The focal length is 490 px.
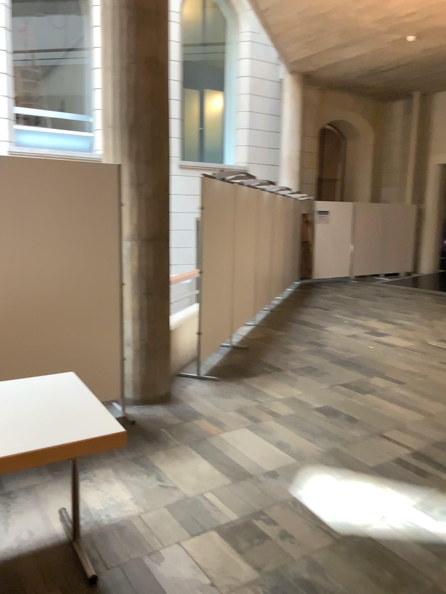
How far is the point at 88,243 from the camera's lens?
3.60m

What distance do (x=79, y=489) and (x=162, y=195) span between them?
223 cm

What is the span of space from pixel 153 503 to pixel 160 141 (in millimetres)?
2601

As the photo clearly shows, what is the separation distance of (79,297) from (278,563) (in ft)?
7.32

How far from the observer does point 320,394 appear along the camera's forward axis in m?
4.42

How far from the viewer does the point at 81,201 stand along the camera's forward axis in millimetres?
3525

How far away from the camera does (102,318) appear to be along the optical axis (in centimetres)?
374

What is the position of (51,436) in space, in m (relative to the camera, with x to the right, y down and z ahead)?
(-0.65, 0.55, 1.87)

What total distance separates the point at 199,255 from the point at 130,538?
107 inches

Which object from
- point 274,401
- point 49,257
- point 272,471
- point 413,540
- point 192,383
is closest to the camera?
point 413,540

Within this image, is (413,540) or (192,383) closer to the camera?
(413,540)

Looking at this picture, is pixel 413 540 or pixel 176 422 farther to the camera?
pixel 176 422

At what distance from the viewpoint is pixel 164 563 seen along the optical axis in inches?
88.0

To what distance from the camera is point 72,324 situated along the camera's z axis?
3609 mm

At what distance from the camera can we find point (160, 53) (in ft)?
12.4

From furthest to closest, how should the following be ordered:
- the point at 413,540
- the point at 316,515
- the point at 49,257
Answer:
the point at 49,257
the point at 316,515
the point at 413,540

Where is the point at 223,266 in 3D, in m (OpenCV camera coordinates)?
(0.01, -0.24, 4.99)

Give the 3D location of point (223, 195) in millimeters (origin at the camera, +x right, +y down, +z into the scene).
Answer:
(9, -931, 4812)

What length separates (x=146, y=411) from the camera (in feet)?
13.0

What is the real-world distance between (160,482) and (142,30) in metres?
3.20

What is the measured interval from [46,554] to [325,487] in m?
1.55

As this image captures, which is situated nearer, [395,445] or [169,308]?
[395,445]

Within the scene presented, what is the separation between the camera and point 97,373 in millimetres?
3777
